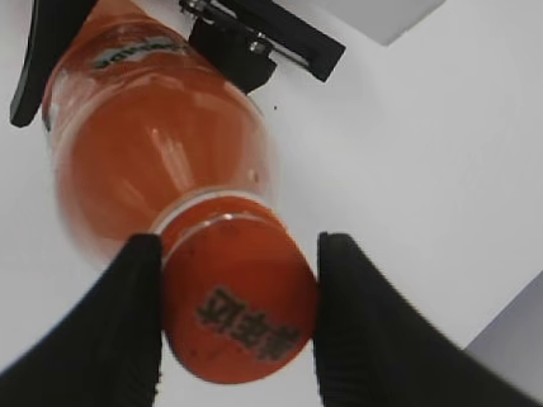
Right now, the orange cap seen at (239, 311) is 14 millimeters from the gripper tips.
